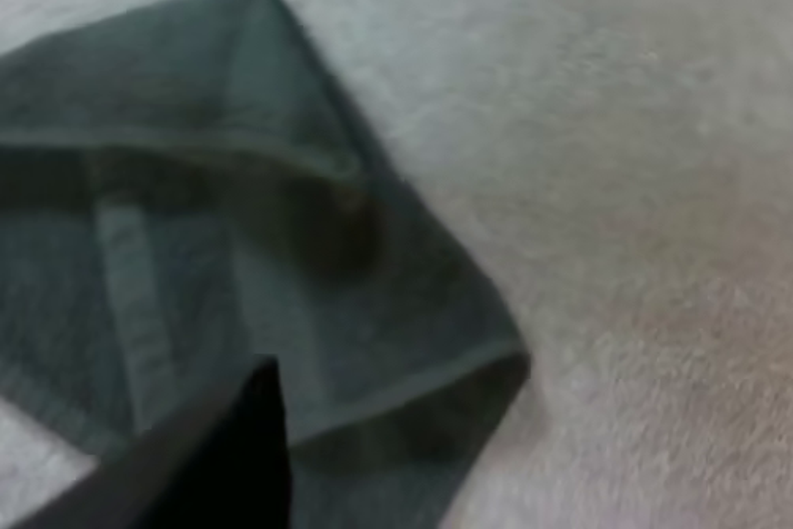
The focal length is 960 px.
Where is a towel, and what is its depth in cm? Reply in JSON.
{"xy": [209, 213], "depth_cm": 39.7}
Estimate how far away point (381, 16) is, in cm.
41.7
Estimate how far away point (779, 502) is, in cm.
39.2
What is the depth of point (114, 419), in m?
0.378
